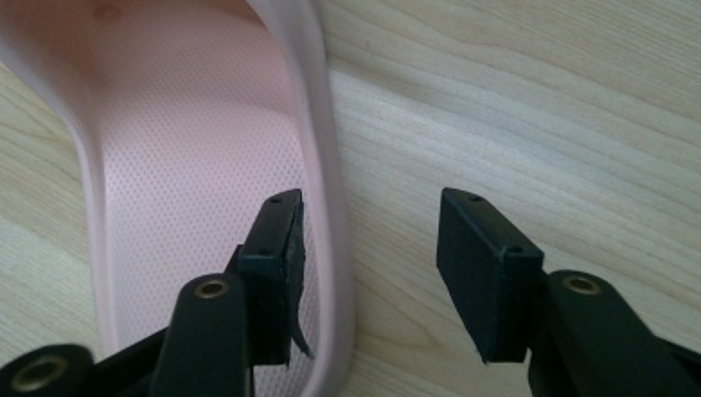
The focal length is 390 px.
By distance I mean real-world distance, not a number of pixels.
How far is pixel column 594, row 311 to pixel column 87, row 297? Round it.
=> Roughly 17 centimeters in a straight line.
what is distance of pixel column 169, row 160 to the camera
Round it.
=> 13 centimeters.
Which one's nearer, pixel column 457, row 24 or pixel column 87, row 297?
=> Pixel column 87, row 297.
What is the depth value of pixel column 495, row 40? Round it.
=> About 18 centimeters from the camera.
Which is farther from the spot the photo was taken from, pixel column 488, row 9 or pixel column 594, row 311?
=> Pixel column 488, row 9 is farther.
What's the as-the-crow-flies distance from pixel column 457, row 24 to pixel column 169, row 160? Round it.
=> Best guess: 14 centimeters.
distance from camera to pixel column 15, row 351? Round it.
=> Maybe 15 centimeters.
